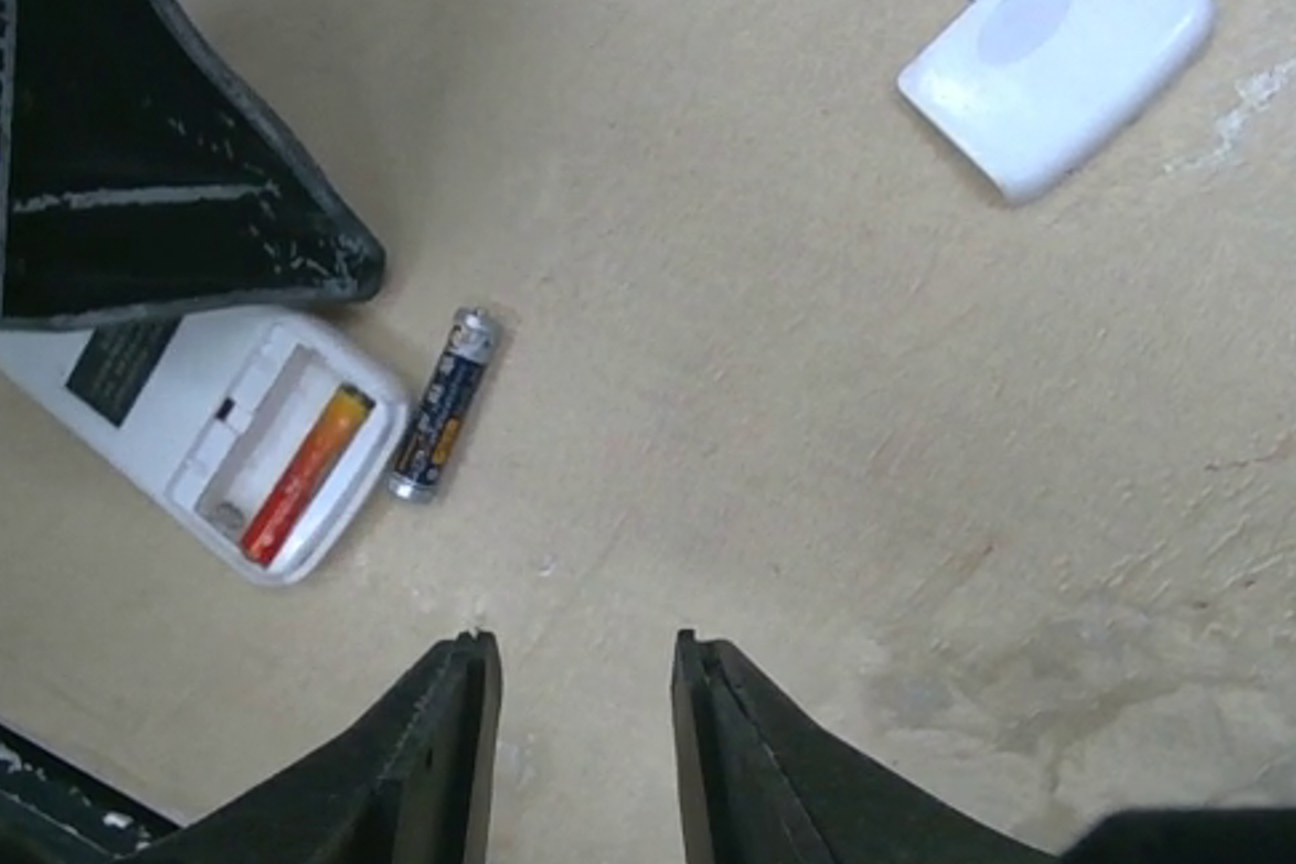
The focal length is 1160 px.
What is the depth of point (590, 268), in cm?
24.2
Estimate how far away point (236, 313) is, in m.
0.243
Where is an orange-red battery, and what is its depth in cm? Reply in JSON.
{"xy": [348, 414], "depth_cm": 24.6}
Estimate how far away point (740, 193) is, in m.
0.234
